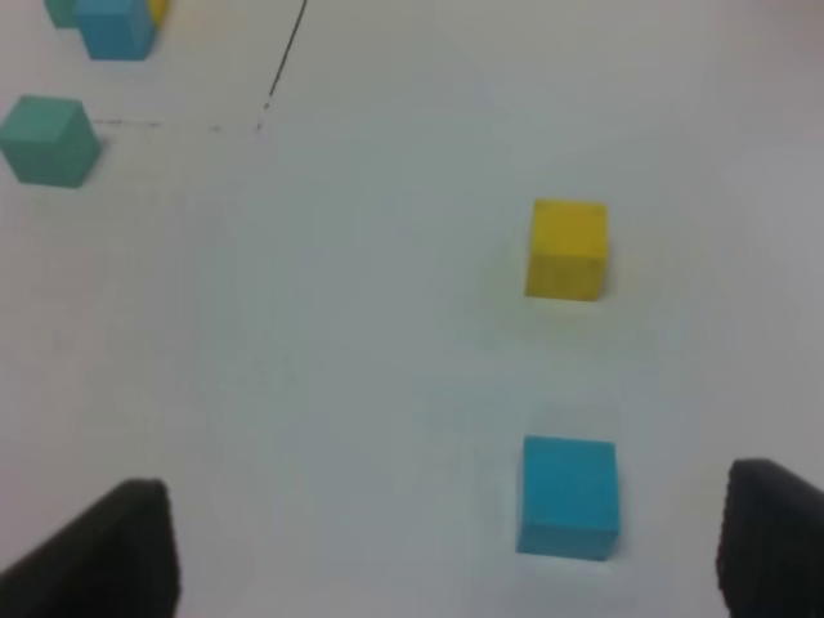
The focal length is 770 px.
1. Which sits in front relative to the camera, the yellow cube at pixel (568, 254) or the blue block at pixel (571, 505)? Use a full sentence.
In this photo, of the yellow cube at pixel (568, 254) and the blue block at pixel (571, 505), the one closer to the camera is the blue block.
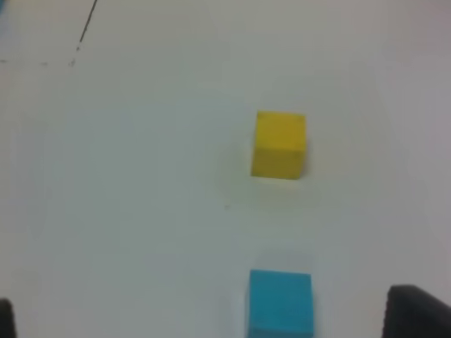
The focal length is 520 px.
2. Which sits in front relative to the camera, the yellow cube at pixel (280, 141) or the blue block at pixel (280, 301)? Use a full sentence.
In this photo, of the yellow cube at pixel (280, 141) and the blue block at pixel (280, 301), the one closer to the camera is the blue block.
